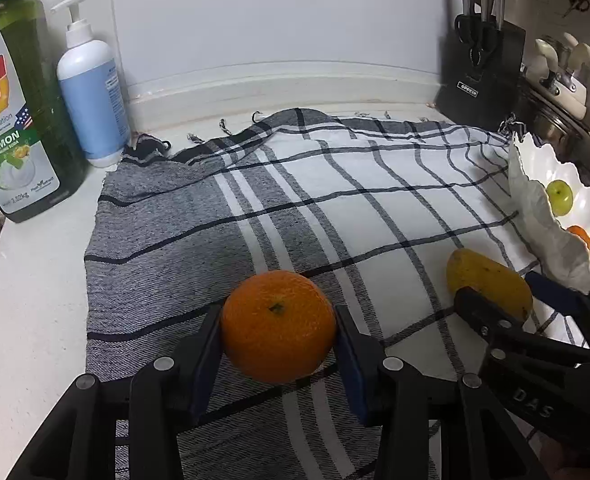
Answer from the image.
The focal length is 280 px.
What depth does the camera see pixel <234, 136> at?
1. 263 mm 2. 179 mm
1. 263 mm
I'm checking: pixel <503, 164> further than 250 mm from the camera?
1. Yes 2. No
1. Yes
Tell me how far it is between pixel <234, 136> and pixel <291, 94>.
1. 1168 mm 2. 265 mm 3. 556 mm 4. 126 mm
4. 126 mm
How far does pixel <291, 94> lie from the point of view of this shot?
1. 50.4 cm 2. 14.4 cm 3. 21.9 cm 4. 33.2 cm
4. 33.2 cm
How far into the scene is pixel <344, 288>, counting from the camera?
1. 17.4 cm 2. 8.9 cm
1. 17.4 cm
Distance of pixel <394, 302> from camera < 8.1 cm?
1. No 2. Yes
1. No
